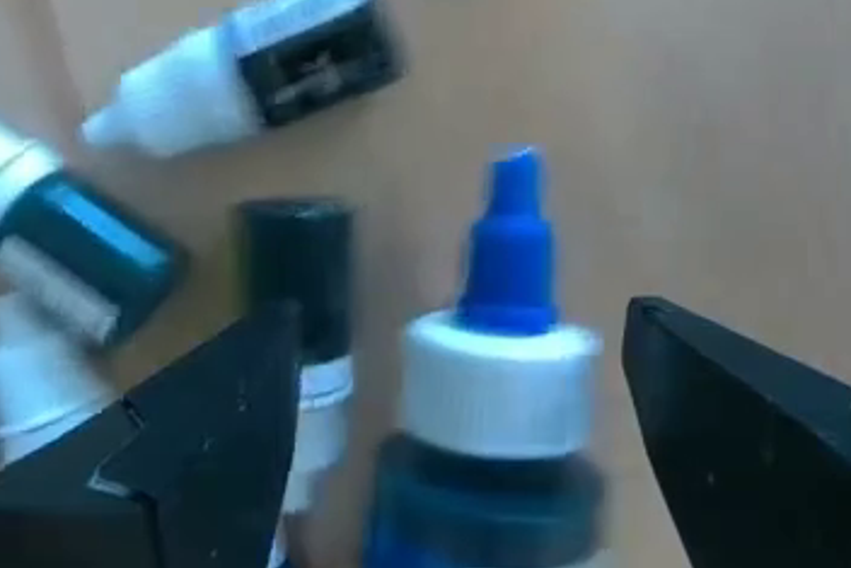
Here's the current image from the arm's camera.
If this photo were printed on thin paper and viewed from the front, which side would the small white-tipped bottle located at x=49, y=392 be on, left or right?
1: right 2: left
2: left
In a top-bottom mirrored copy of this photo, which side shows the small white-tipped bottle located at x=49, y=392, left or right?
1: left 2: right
1: left
